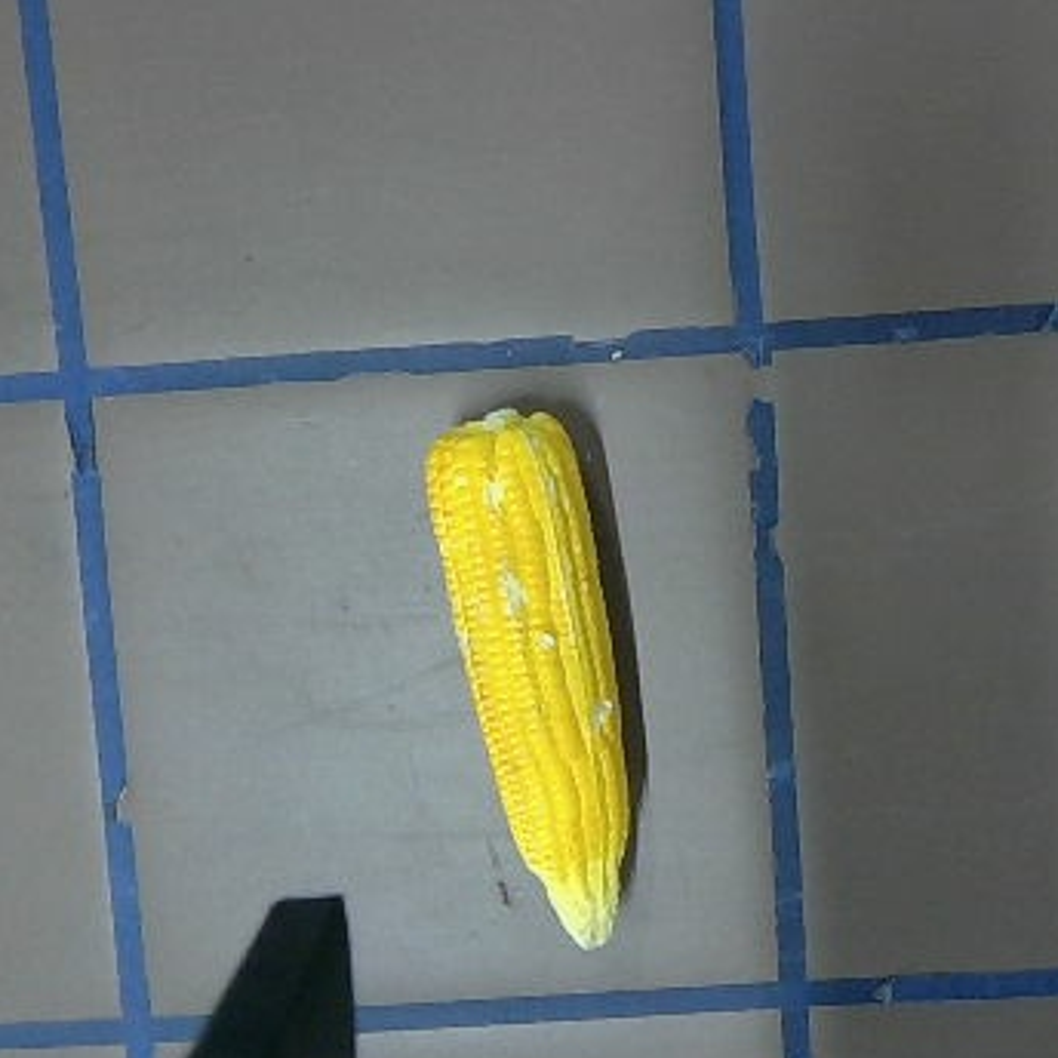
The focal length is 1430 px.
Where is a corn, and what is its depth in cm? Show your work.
Location: (509, 499)
Opposite edges: (487, 416), (605, 938)
Apparent size = sqrt((605 - 487)**2 + (938 - 416)**2) = 535 px
Actual size ~ 18.5 cm
Depth = focal length * actual size / apparent size = 1430 * 18.5 / 535 = 49.4 cm
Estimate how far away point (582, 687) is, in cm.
46.8
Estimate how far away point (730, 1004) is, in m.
0.521
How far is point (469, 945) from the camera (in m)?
0.522
